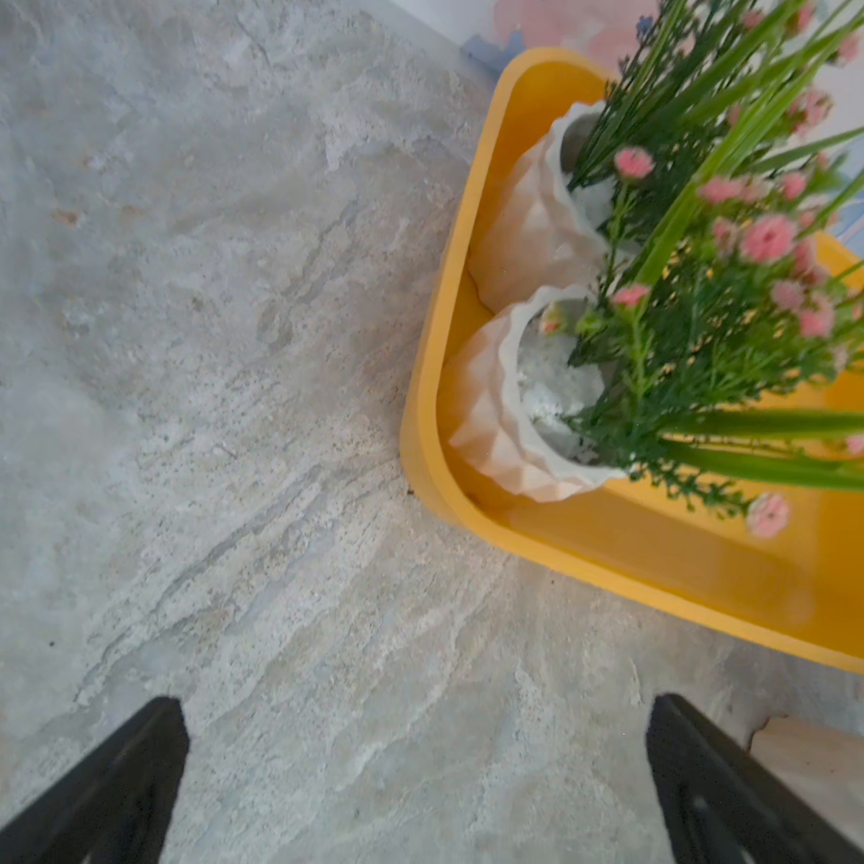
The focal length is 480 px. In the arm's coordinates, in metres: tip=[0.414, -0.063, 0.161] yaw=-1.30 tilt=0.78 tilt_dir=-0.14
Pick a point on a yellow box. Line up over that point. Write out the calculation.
Yellow box: at (829, 592)
Going straight down, the gripper lands at: (307, 625)
Gap right in the picture: about 0.358 m
Gap up in the picture: about 0.005 m
Picture right, in the arm's axes = (cos(yaw), sin(yaw)) = (cos(-1.30), sin(-1.30)) = (0.267, -0.964)
Picture up, in the arm's axes = (-sin(yaw), cos(yaw)) = (0.964, 0.267)
Move = gap right * picture right + gap up * picture up = 0.358 * (0.267, -0.964) + 0.005 * (0.964, 0.267) = (0.100, -0.344) m
New position = tip + move = (0.414, -0.063) + (0.100, -0.344) = (0.514, -0.407) m
Distance to move = sqrt(0.100^2 + (-0.344)^2) = 0.358 m
Lined up before the move (within 0.02 m)? 0.358 >= 0.02, so no
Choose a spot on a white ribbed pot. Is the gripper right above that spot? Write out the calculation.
White ribbed pot: at (494, 436)
Going straight down, the gripper lands at: (307, 625)
Gap right in the picture: about 0.065 m
Gap up in the picture: about 0.074 m
Picture right, in the arm's axes = (cos(yaw), sin(yaw)) = (cos(-1.30), sin(-1.30)) = (0.267, -0.964)
Picture up, in the arm's axes = (-sin(yaw), cos(yaw)) = (0.964, 0.267)
Move = gap right * picture right + gap up * picture up = 0.065 * (0.267, -0.964) + 0.074 * (0.964, 0.267) = (0.089, -0.043) m
New position = tip + move = (0.414, -0.063) + (0.089, -0.043) = (0.503, -0.106) m
Distance to move = sqrt(0.089^2 + (-0.043)^2) = 0.099 m
Lined up (within 0.02 m)? 0.099 >= 0.02, so no
